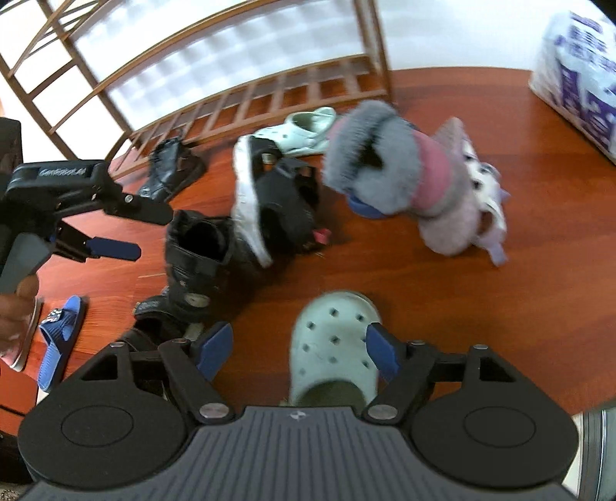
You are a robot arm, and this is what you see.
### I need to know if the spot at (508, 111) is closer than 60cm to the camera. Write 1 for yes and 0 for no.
1

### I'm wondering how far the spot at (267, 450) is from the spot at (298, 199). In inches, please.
10.3in.

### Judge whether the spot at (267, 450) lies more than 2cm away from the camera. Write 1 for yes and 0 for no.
1

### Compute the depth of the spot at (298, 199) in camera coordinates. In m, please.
0.288m.

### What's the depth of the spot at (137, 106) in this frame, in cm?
61.3cm.

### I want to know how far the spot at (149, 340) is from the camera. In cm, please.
23.6cm.

